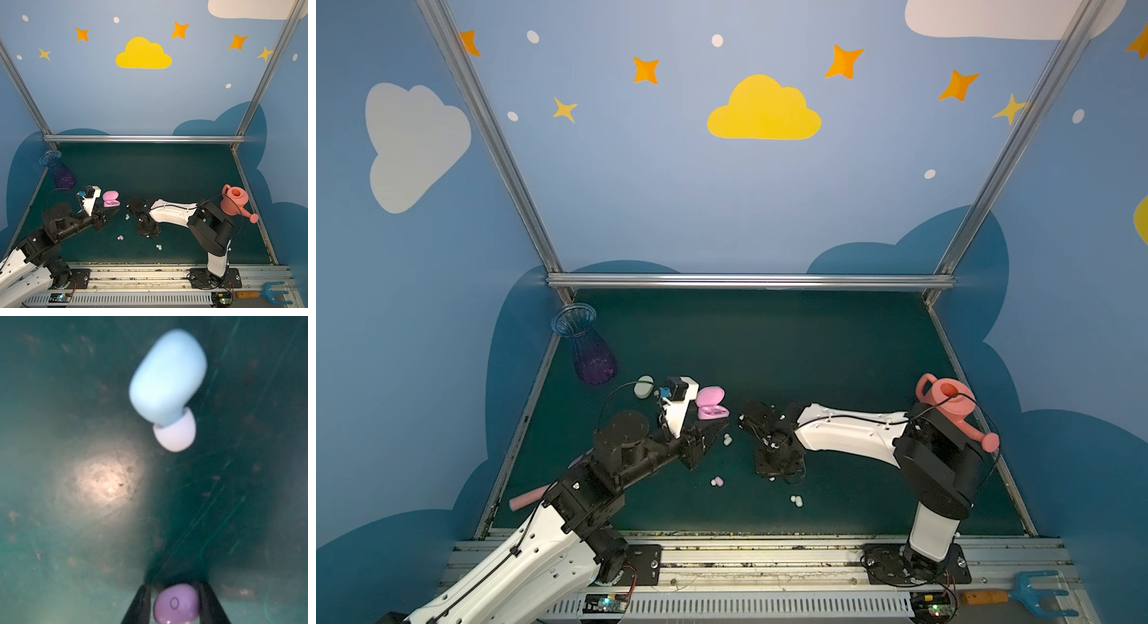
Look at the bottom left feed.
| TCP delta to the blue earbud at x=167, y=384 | left by 6 mm, up by 86 mm, back by 7 mm |
